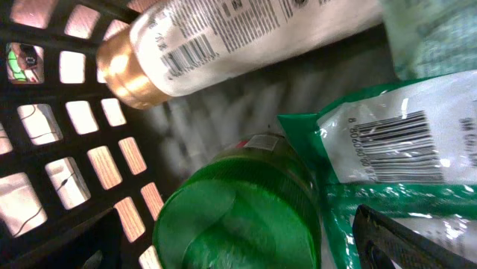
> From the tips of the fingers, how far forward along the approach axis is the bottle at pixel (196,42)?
5 centimetres
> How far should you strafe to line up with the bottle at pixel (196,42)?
left: 2 centimetres
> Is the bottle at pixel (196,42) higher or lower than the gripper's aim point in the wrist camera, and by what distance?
up: 6 centimetres
